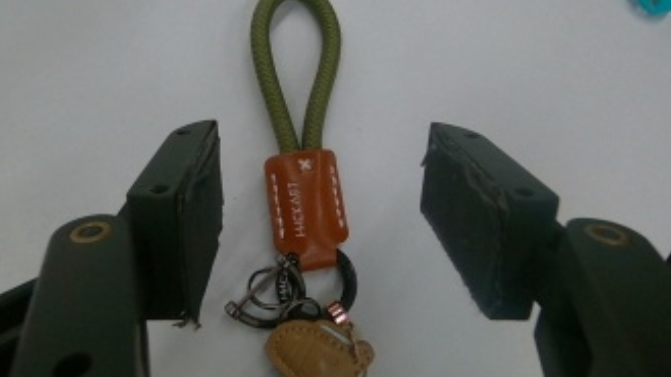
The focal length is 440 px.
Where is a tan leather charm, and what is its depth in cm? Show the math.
Pixel: (302, 184)
Opposite edges: (298, 151), (316, 268)
Span in the image = sqrt((316 - 298)**2 + (268 - 151)**2) = 118 px
Actual span ~ 3.9 cm
Depth = focal length * actual span / span in the image = 440 * 3.9 / 118 = 14.5 cm
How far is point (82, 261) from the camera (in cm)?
6.7
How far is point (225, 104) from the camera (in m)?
0.159
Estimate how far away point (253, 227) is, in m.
0.155
